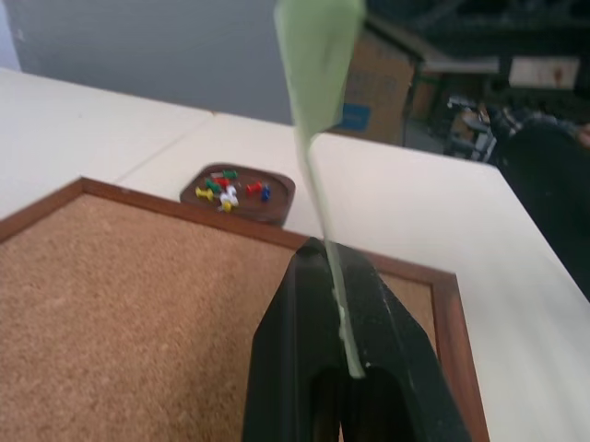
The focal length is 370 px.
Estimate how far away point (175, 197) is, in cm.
30.7
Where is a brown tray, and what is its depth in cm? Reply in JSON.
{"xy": [266, 212], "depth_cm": 29.0}
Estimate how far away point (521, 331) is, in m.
0.23
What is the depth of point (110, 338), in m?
0.17
